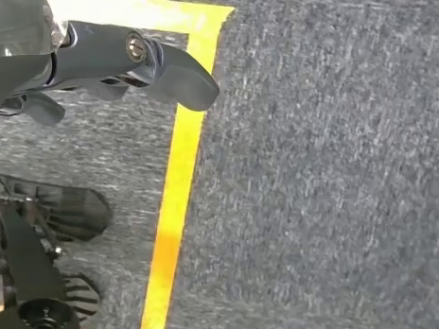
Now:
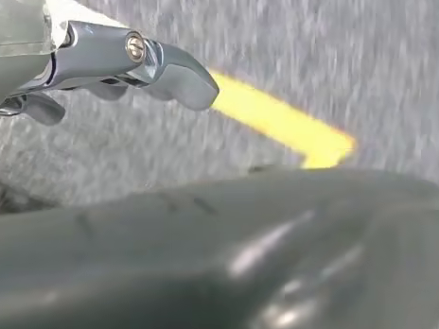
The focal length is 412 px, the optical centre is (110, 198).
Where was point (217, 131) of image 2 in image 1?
[232, 94]
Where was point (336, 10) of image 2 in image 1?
out of view
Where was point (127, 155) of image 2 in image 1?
[148, 146]
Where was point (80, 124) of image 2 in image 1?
[94, 129]
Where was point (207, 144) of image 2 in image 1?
[226, 110]
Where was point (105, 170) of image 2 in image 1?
[132, 167]
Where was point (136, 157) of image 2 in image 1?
[158, 145]
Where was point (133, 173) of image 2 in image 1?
[161, 161]
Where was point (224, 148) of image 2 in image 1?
[246, 109]
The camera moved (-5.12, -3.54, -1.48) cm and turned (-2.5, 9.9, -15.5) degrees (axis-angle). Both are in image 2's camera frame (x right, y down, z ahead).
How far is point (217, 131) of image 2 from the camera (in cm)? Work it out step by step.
In image 1: (232, 94)
Lens distortion: small
Without the rotation = (232, 94) rotated by (2.5, -9.9, 15.5) degrees = (184, 106)
Parallax in x = 184 − 217 = -33 px
Pixels from centre = 184 − 110 = 74 px
Depth = (focal length × move right − pixels from centre × move ahead) ÷ parallax = (412 × (-5.12) − 74 × (-1.48)) ÷ (-33) = (-2109.44 − (-109.52)) ÷ (-33) = -1999.92 ÷ (-33) = 60.6 cm
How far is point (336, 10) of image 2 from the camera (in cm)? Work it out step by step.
In image 1: out of view, so can't triangulate
Depth ≈ 55.3 cm
